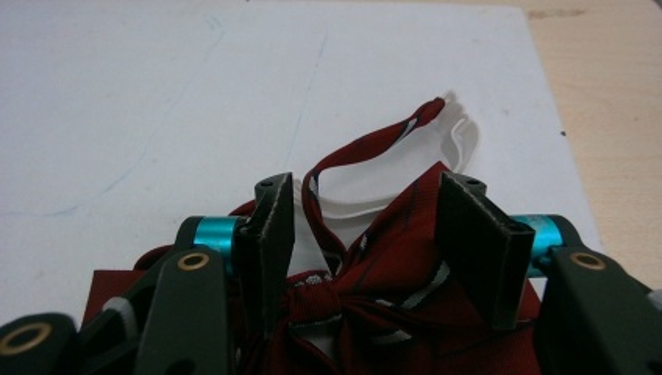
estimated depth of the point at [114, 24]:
25.3 centimetres
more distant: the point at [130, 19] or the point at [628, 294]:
The point at [130, 19]
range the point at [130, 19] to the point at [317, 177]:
22.4 centimetres
